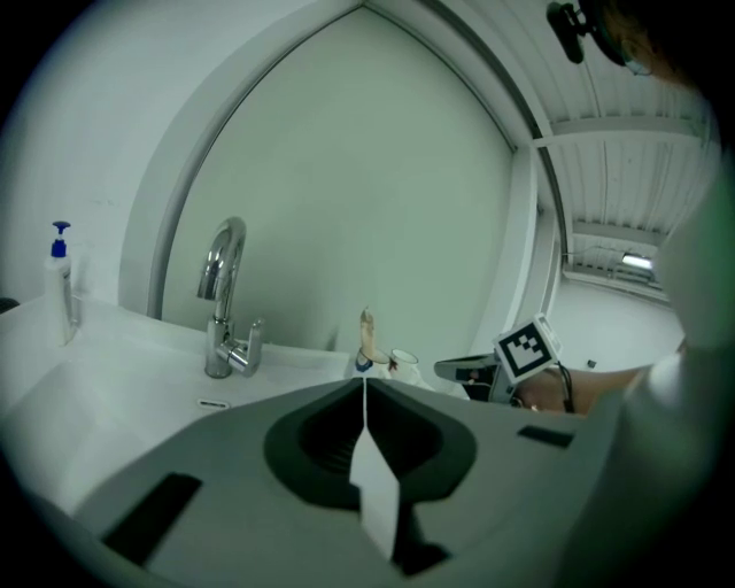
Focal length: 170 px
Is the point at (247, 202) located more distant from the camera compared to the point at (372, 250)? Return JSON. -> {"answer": false}
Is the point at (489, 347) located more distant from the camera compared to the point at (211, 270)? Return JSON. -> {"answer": true}
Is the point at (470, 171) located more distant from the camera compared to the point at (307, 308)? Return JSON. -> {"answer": true}
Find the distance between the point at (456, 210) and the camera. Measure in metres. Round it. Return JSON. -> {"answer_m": 0.72}
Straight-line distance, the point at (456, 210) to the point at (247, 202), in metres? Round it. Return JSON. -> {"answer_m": 0.83}
